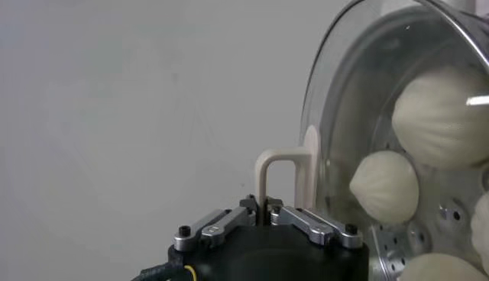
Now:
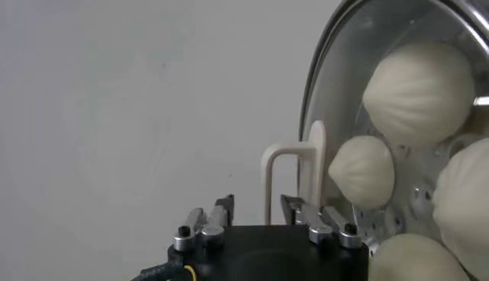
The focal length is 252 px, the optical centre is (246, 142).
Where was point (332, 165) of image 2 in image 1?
[354, 179]
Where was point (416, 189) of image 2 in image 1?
[443, 208]
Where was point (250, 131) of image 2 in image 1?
[263, 139]
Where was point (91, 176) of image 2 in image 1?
[106, 182]
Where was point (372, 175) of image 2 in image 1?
[396, 191]
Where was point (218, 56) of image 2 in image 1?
[234, 64]
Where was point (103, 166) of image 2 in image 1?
[118, 172]
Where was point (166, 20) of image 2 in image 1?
[183, 29]
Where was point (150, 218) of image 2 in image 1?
[164, 224]
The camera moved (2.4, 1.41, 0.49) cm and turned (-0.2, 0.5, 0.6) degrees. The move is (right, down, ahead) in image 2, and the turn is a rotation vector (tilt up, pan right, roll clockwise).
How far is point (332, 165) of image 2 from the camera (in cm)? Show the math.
In image 1: (354, 179)
Lens distortion: small
Without the rotation = (354, 179) rotated by (0.2, -0.5, -0.6) degrees = (352, 177)
Parallax in x = 352 - 332 = 20 px
Pixels from centre = 352 - 246 = 106 px
Depth = (focal length * move right - pixels from centre * move ahead) / parallax = (252 * 2.4 - 106 * 0.49) / 20 = (604.8 - 51.94) / 20 = 552.86 / 20 = 27.6 cm
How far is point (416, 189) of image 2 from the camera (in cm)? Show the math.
In image 1: (443, 208)
Lens distortion: small
Without the rotation = (443, 208) rotated by (0.2, -0.5, -0.6) degrees = (440, 205)
Parallax in x = 440 - 416 = 24 px
Pixels from centre = 440 - 246 = 194 px
Depth = (focal length * move right - pixels from centre * move ahead) / parallax = (252 * 2.4 - 194 * 0.49) / 24 = (604.8 - 95.06) / 24 = 509.74 / 24 = 21.2 cm
